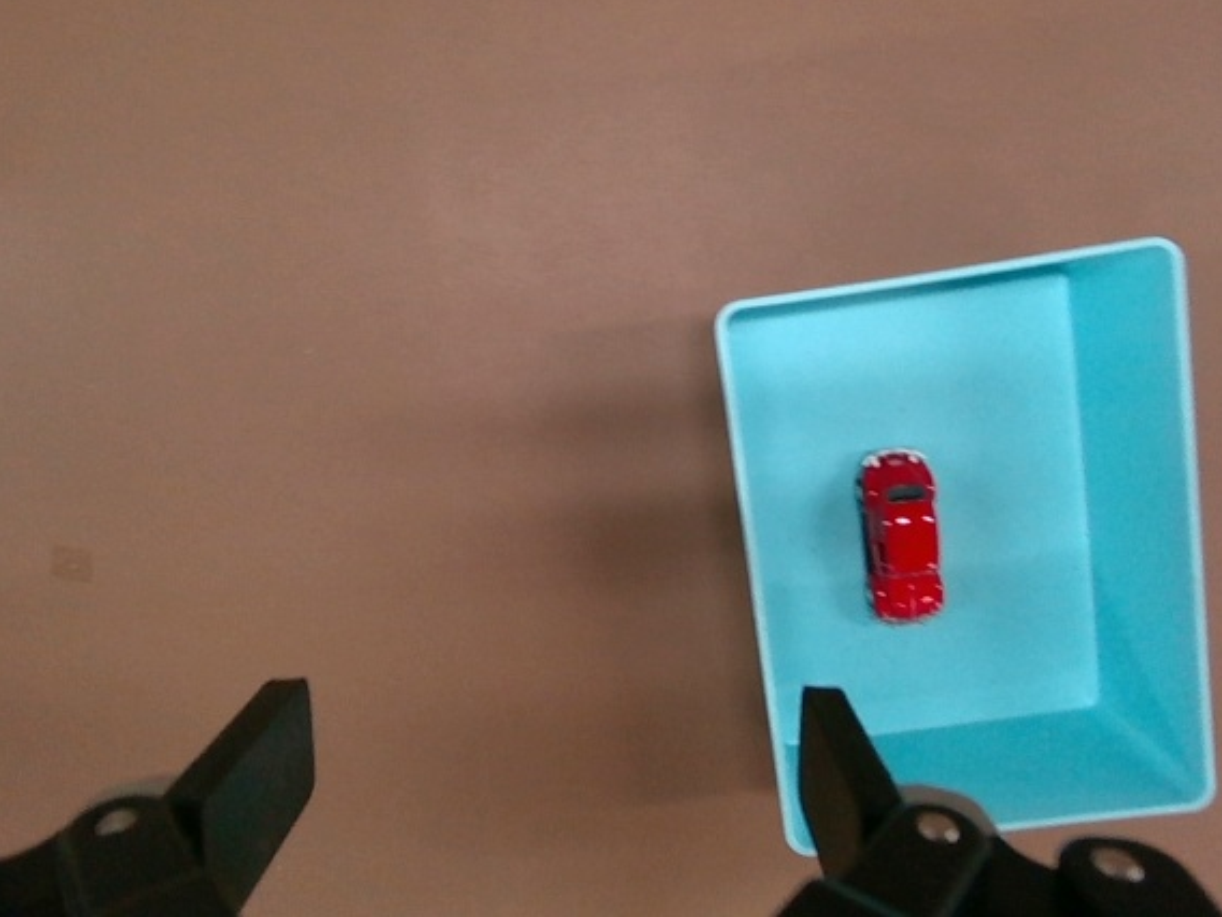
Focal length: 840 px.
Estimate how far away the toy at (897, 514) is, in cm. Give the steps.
Real size ≈ 10.9 cm
Edge pixels: (892, 448), (907, 620)
Size in pixels = √((907 − 892)² + (620 − 448)²) = 173 px
Depth = focal length × real size ÷ size in pixels = 840 × 10.9 ÷ 173 = 52.9 cm
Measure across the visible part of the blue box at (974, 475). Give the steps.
Real size ≈ 33.0 cm
Edge pixels: (946, 271), (1023, 826)
Size in pixels = √((1023 − 946)² + (826 − 271)²) = 560 px
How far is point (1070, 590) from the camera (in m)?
0.549
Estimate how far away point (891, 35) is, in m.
0.507
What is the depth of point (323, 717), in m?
0.578
